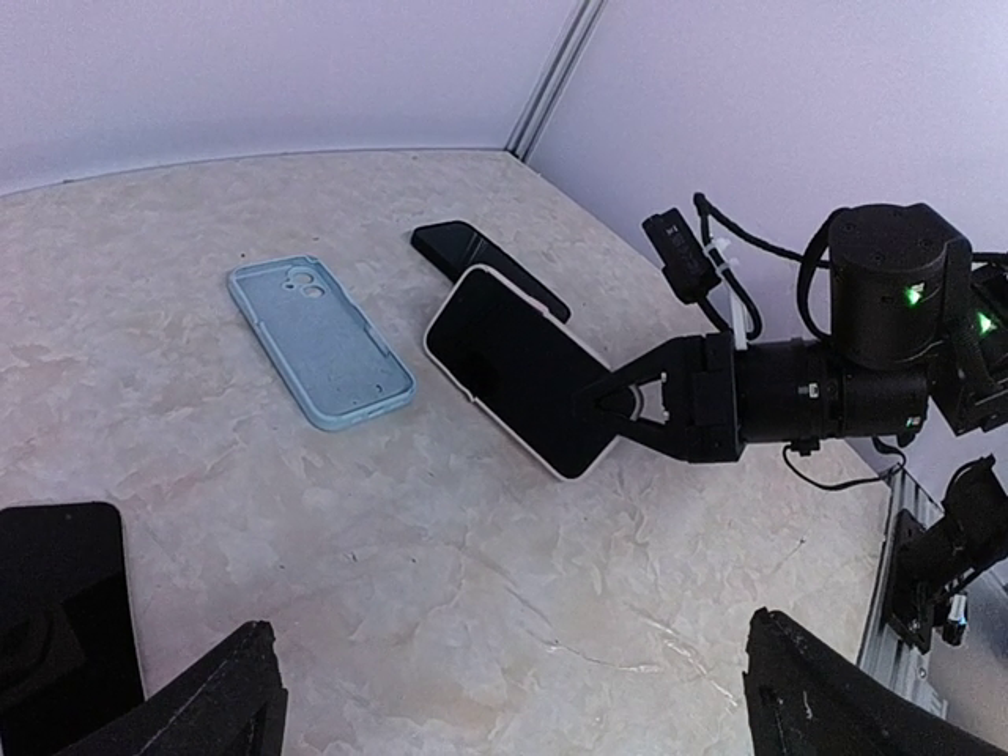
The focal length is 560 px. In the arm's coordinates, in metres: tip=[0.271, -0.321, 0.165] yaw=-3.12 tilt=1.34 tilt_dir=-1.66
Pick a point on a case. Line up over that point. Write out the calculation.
Case: at (334, 361)
Going straight down, the gripper lands: below the picture
Gap right in the picture: about -0.055 m
Gap up in the picture: about 0.232 m
Picture right, in the arm's axes = (cos(yaw), sin(yaw)) = (cos(-3.12), sin(-3.12)) = (-1.000, -0.022)
Picture up, in the arm's axes = (-sin(yaw), cos(yaw)) = (0.022, -1.000)
Move = gap right * picture right + gap up * picture up = -0.055 * (-1.000, -0.022) + 0.232 * (0.022, -1.000) = (0.060, -0.231) m
Target = tip + move = (0.271, -0.321) + (0.060, -0.231) = (0.331, -0.552) m
Length of the move = sqrt(0.060^2 + (-0.231)^2) = 0.239 m
Already lined up (within 0.02 m)? 0.239 >= 0.02, so no
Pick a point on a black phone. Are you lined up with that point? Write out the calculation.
Black phone: at (68, 644)
Going straight down, the gripper lands: below the picture
Gap right in the picture: about -0.133 m
Gap up in the picture: about 0.014 m
Picture right, in the arm's axes = (cos(yaw), sin(yaw)) = (cos(-3.12), sin(-3.12)) = (-1.000, -0.022)
Picture up, in the arm's axes = (-sin(yaw), cos(yaw)) = (0.022, -1.000)
Move = gap right * picture right + gap up * picture up = -0.133 * (-1.000, -0.022) + 0.014 * (0.022, -1.000) = (0.133, -0.011) m
Target = tip + move = (0.271, -0.321) + (0.133, -0.011) = (0.404, -0.332) m
Length of the move = sqrt(0.133^2 + (-0.011)^2) = 0.133 m
Lined up (within 0.02 m)? 0.133 >= 0.02, so no
